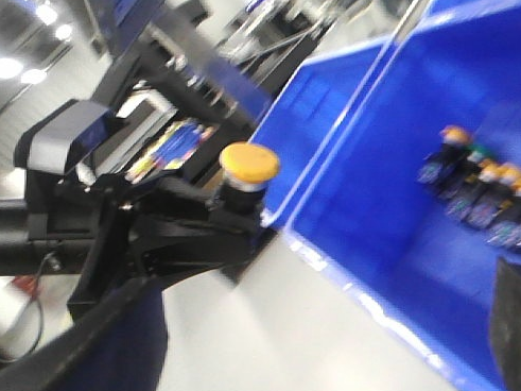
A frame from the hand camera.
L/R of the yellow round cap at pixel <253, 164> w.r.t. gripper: left
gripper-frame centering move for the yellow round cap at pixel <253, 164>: left by 1.8 inches; down by 1.7 inches
